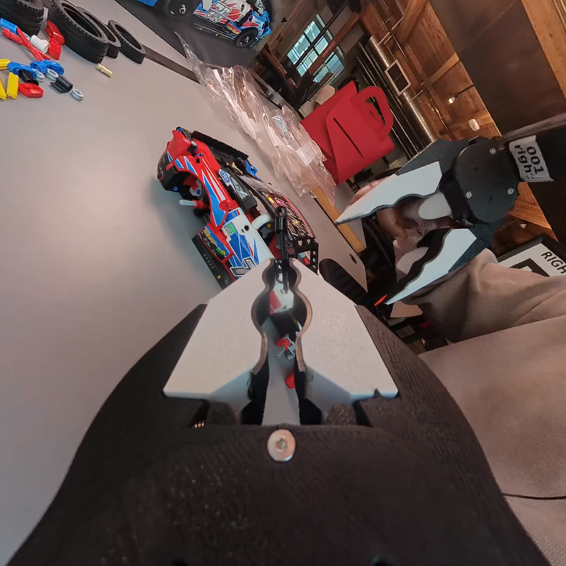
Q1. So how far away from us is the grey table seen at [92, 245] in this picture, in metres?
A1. Roughly 0.147 metres.

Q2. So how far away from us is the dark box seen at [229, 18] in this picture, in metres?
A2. Roughly 0.468 metres.

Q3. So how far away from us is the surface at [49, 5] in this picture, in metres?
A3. Roughly 0.237 metres.

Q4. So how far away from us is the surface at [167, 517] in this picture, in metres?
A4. Roughly 0.041 metres.

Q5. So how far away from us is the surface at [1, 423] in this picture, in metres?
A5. Roughly 0.087 metres.

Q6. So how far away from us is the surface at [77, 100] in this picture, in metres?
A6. Roughly 0.201 metres.

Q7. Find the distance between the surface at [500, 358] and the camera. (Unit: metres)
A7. Roughly 0.282 metres.

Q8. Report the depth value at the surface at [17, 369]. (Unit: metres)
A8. Roughly 0.097 metres.

